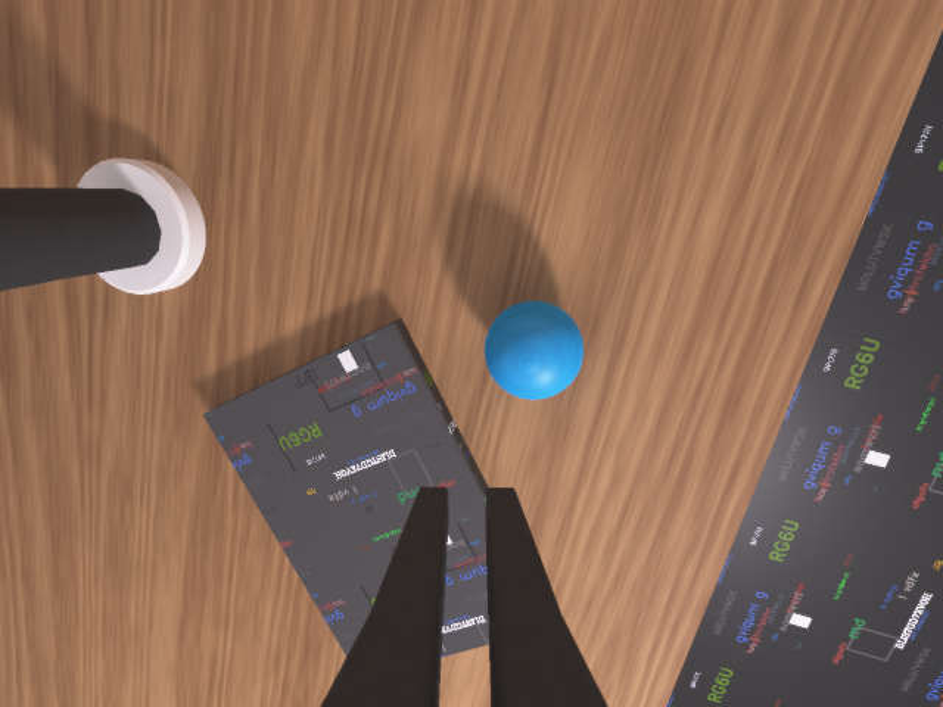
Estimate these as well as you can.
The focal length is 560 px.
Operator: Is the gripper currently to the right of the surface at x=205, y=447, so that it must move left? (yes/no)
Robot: yes
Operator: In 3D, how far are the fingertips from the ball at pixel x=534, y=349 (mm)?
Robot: 189 mm
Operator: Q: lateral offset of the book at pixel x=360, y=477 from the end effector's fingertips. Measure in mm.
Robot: left: 78 mm
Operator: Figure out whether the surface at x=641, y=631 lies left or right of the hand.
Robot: right
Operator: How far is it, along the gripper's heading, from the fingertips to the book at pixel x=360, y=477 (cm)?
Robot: 23.6 cm
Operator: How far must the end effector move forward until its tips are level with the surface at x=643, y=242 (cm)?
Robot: 23.4 cm
